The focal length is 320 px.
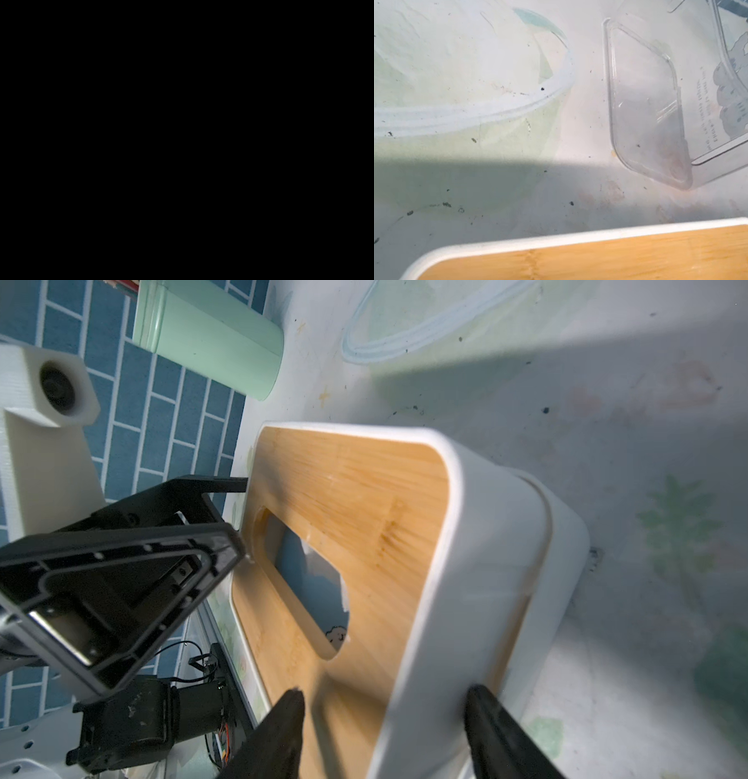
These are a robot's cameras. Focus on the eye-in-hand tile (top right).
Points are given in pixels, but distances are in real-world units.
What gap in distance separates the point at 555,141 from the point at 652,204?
4.20 inches

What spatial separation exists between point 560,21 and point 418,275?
283 mm

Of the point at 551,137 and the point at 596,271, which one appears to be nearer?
the point at 596,271

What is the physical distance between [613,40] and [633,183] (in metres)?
0.153

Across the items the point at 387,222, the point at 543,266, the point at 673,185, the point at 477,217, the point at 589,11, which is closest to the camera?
the point at 543,266

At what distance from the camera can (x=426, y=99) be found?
0.206m

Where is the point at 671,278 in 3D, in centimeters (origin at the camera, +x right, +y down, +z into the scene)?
(4.2, 5.0, 11.9)

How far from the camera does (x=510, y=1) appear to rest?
11.60 inches

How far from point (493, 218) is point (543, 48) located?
15.4cm

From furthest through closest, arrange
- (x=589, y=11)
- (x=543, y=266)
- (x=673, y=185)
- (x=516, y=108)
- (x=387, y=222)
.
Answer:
(x=589, y=11) → (x=673, y=185) → (x=516, y=108) → (x=387, y=222) → (x=543, y=266)

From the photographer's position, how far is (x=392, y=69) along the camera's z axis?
0.667 ft

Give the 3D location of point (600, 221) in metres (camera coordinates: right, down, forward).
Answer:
(0.030, 0.059, 0.243)

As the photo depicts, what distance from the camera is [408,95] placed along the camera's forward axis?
7.89 inches

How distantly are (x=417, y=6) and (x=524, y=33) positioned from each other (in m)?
0.083

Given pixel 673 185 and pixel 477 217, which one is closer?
pixel 477 217

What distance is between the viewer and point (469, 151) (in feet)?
0.675

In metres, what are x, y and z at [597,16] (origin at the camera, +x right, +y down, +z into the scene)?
(0.036, -0.114, 0.366)

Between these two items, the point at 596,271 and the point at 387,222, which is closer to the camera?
the point at 596,271

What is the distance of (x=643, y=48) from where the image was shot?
1.292ft

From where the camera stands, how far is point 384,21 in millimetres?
216

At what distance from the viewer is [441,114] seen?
0.207m

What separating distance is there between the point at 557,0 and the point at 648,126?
142mm

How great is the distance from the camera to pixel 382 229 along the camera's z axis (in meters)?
0.157
